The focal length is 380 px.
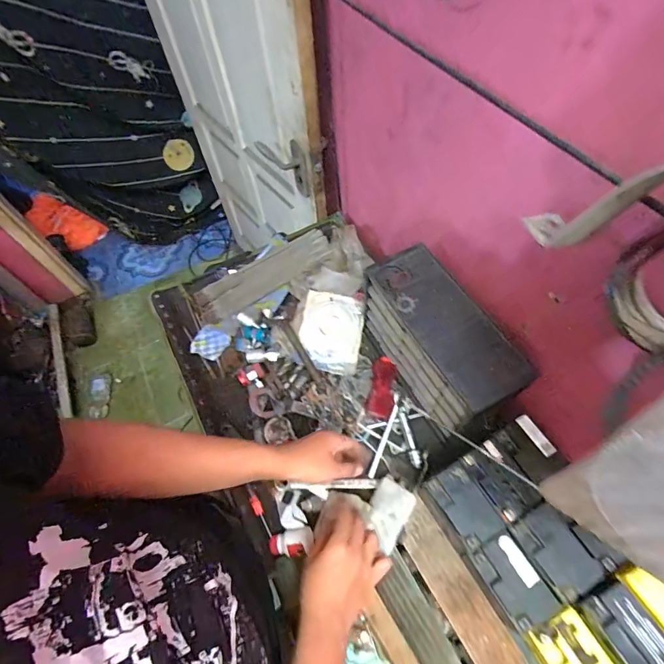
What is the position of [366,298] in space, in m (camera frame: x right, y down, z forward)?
(0.067, -0.063, 0.728)

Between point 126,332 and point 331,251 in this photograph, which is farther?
point 126,332

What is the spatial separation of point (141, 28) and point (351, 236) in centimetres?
118.2

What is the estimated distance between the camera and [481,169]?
1.902 ft

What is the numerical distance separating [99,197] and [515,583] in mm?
1992

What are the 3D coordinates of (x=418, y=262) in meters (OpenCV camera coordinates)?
(0.149, -0.120, 0.653)

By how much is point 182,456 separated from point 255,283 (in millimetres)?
506

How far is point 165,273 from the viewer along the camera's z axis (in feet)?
6.491

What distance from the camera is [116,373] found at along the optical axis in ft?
5.422

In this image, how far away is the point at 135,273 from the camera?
1.963 meters

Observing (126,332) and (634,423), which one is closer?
(634,423)

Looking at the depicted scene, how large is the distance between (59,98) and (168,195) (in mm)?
512

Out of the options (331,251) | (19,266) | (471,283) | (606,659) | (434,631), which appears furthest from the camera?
(19,266)

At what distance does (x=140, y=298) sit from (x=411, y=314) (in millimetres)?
1591

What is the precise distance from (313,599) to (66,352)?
1.664 metres

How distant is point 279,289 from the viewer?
2.920 feet

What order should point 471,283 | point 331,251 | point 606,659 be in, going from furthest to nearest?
1. point 331,251
2. point 471,283
3. point 606,659

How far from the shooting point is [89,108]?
1.467m

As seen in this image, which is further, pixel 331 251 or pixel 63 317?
pixel 63 317

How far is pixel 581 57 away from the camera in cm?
34.1

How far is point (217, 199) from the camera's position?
188.2 cm

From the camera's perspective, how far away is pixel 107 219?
6.120 feet

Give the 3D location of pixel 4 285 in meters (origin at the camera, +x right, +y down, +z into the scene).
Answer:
(-1.270, -0.179, 1.473)
